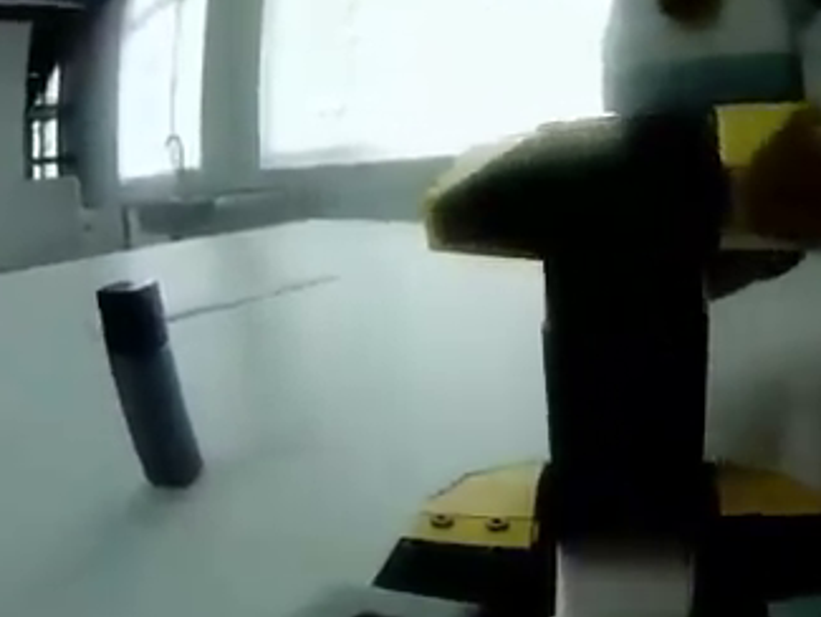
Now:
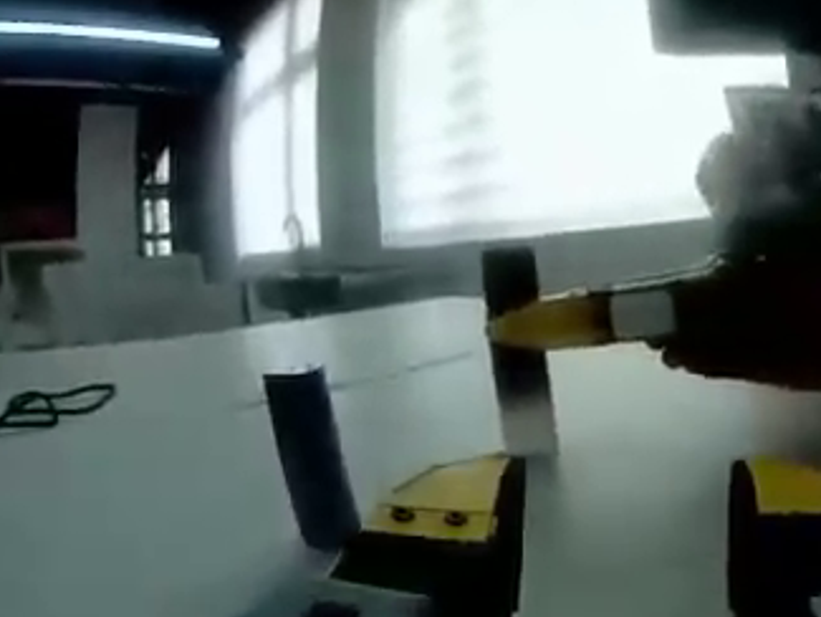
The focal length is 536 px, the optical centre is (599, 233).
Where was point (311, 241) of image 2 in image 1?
[192, 163]
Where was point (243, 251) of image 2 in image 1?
[126, 174]
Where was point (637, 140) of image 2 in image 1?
[522, 66]
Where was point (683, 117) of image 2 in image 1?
[572, 48]
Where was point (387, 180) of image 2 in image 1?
[270, 100]
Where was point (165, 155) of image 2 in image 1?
[55, 74]
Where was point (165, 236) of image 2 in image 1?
[52, 160]
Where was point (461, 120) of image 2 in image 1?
[349, 39]
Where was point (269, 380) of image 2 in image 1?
[102, 297]
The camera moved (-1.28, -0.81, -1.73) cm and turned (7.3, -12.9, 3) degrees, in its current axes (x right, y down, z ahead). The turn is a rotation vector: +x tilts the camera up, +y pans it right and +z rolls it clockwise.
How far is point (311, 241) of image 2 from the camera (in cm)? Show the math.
Match in image 1: (192, 163)
Lens distortion: too large to triangulate
Estimated depth ≈ 270.1 cm
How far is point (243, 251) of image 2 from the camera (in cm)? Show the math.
Match in image 1: (126, 174)
Lens distortion: too large to triangulate
Estimated depth ≈ 346.9 cm
